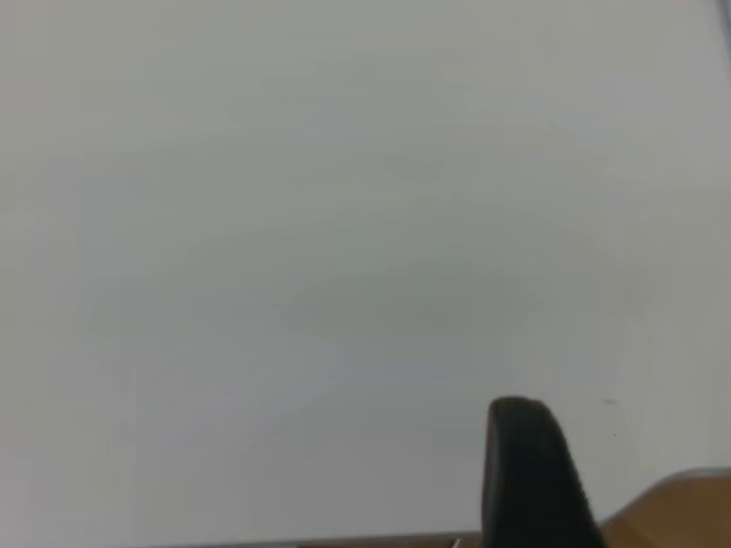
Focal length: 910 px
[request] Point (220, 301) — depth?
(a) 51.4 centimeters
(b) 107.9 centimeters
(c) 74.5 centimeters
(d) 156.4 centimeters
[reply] (a) 51.4 centimeters
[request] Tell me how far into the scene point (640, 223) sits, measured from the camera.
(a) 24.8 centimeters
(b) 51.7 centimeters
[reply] (b) 51.7 centimeters
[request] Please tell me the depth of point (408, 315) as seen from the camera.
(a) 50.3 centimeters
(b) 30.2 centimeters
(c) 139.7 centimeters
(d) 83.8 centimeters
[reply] (a) 50.3 centimeters
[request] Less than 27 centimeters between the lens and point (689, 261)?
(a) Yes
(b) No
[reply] (b) No
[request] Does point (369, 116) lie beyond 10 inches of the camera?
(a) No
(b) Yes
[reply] (b) Yes
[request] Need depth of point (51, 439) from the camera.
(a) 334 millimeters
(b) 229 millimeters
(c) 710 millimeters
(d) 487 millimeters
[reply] (d) 487 millimeters
